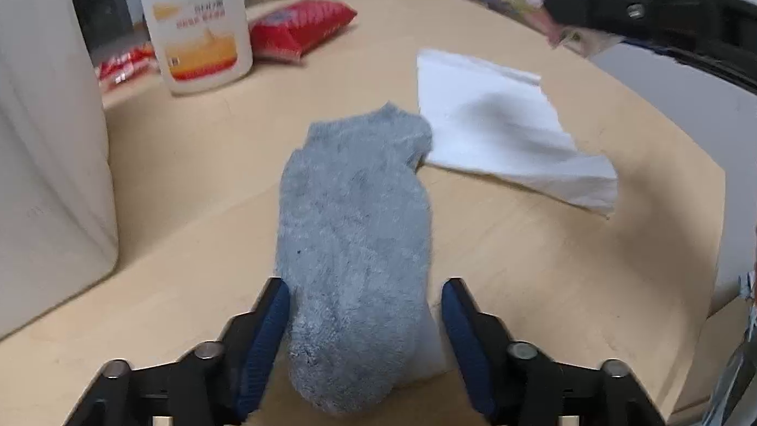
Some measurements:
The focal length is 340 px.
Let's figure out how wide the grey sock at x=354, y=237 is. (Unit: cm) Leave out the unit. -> 6.6
